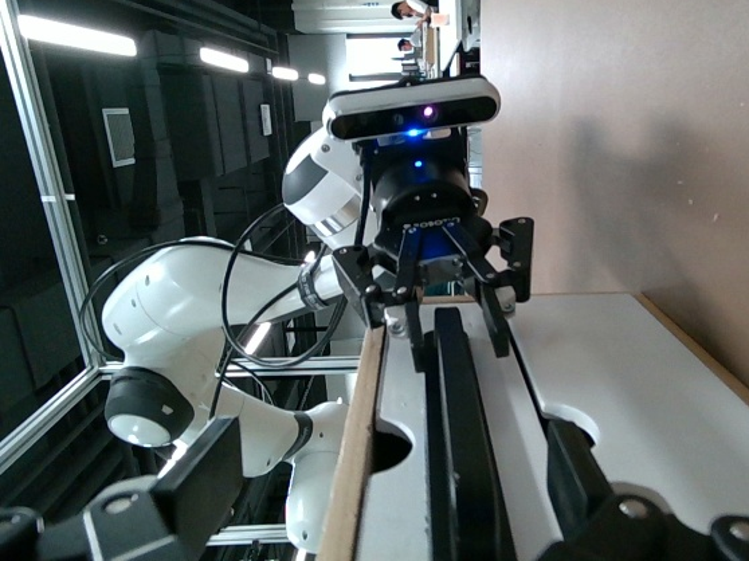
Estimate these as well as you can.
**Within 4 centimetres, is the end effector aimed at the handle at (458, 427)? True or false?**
True

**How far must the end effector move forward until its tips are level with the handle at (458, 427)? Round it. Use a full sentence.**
Only counting the approach direction, the handle at (458, 427) is forward of the fingertip plane by 0.01 metres.

